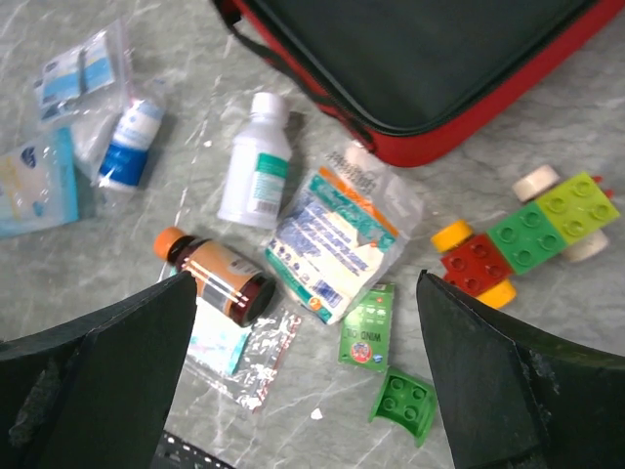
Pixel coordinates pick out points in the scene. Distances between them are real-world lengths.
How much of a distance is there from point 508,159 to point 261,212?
0.181 metres

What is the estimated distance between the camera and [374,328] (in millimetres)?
275

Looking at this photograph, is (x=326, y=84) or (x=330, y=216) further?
(x=330, y=216)

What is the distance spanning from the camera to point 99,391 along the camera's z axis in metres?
0.084

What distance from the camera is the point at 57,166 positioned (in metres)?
0.362

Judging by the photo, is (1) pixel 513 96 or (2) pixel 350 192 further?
(2) pixel 350 192

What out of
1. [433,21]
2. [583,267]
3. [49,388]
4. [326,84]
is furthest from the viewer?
[433,21]

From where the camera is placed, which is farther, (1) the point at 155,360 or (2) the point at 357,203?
(2) the point at 357,203

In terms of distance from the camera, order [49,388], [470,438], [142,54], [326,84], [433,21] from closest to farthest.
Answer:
1. [49,388]
2. [470,438]
3. [326,84]
4. [433,21]
5. [142,54]

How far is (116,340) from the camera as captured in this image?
91 mm

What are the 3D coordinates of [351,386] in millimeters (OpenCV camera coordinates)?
(24, 120, 296)

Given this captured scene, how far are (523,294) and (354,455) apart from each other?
175 millimetres

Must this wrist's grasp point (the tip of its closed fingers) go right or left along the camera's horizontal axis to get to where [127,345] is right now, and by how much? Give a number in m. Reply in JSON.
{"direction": "left", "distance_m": 0.043}

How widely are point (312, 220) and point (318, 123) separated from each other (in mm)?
80

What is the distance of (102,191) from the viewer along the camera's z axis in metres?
0.368

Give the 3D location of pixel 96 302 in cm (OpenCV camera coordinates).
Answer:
(-21.5, 6.8, 36.6)

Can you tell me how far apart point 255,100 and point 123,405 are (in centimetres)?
24.2

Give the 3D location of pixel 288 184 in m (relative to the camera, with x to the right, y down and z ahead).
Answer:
(-0.026, -0.039, 0.316)

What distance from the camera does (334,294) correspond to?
11.10 inches

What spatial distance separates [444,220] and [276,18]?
0.176 m

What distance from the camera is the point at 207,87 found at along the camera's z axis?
340 millimetres

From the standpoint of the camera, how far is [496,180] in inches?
10.76

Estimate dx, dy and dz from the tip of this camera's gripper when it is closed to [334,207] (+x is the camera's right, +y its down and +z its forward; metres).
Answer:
(0.016, -0.036, 0.139)

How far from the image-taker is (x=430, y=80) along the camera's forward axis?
10.97 inches

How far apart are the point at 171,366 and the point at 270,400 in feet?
0.699

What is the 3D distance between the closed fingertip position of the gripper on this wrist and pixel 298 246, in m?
0.149

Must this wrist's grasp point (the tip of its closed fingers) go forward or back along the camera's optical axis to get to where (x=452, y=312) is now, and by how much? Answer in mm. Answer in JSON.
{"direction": "back", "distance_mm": 40}
